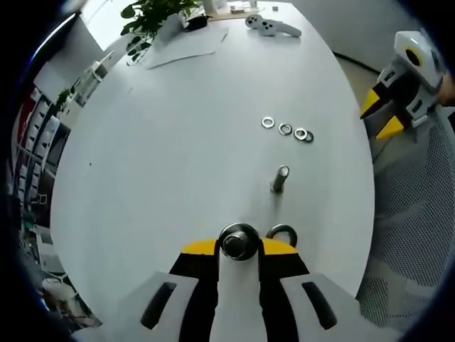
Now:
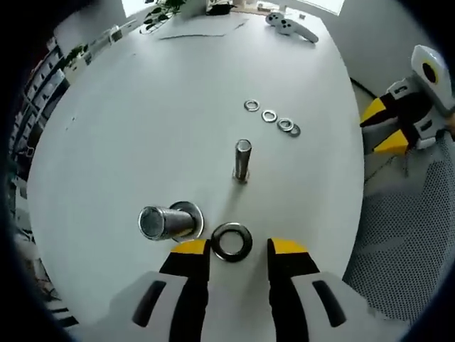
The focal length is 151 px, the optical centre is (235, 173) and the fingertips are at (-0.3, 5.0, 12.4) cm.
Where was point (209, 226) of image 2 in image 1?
[261, 232]
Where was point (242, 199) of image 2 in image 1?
[283, 206]
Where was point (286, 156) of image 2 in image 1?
[307, 163]
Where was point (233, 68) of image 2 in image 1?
[236, 86]
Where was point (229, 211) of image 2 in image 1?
[274, 217]
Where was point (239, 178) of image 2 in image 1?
[276, 190]
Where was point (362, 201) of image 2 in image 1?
[374, 187]
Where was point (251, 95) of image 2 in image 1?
[263, 111]
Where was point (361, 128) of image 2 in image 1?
[362, 120]
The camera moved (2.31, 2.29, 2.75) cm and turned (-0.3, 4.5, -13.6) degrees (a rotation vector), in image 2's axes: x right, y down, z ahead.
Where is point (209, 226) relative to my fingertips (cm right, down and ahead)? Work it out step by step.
Match in image 1: (261, 232)
Lens distortion: too large to triangulate
Estimated depth ≈ 13.0 cm
Right of the camera ≈ -2.4 cm
Down from the camera ≈ 4.8 cm
From the fingertips = (right, down, depth) − fingertips = (-2.4, 4.8, 13.0) − (-0.3, 5.0, 12.4) = (-2.1, -0.2, 0.6) cm
Is that point where the fingertips would close? maybe
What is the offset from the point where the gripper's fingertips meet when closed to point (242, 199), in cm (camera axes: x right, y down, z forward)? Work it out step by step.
Match in image 1: (283, 206)
Lens distortion: small
Corrected for the turn = (283, 206) rotated by (0.3, -4.5, 13.6) degrees = (262, 213)
Disparity in x = 262 − 242 = 20 px
Pixels from centre = 262 − 235 = 27 px
Depth = (focal length × move right − pixels from centre × move ahead) / disparity = (151 × 2.31 − 27 × 2.75) / 20 = (348.81 − 74.25) / 20 = 274.56 / 20 = 13.7 cm
Right of the camera = (x − centre x) × depth / focal length = (242 − 235) × 13.7 / 151 = 0.6 cm
Down from the camera = (y − centre y) × depth / focal length = (199 − 173) × 13.7 / 151 = 2.4 cm
From the fingertips = (right, down, depth) − fingertips = (0.6, 2.4, 13.7) − (-0.3, 5.0, 12.4) = (0.9, -2.6, 1.3) cm
Is that point where the fingertips would close? no
